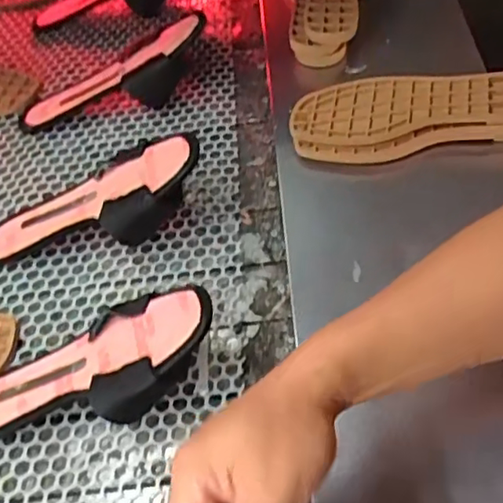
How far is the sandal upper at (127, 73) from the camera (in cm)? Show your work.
Opposite edges: (22, 128), (206, 20)
Real size ≈ 25.5 cm
Apparent size = √((206 − 22)² + (128 − 20)²) = 213 px
Focal length ≈ 590 px
Distance = focal length × real size ÷ apparent size = 590 × 25.5 ÷ 213 = 70.6 cm
